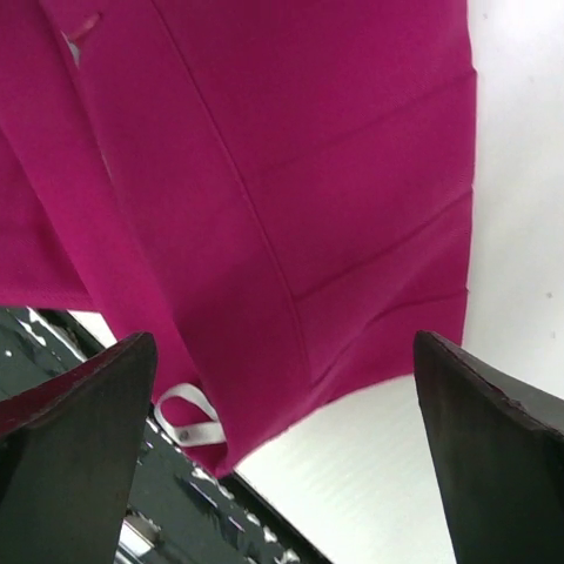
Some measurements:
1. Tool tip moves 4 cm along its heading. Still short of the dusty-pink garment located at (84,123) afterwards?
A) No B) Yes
B
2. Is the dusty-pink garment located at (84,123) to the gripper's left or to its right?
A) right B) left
B
